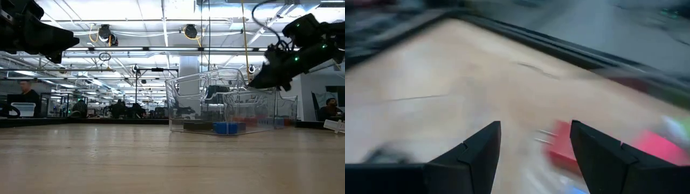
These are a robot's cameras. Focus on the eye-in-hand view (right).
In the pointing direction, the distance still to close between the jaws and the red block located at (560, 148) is 2 inches.
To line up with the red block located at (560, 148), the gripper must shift right.
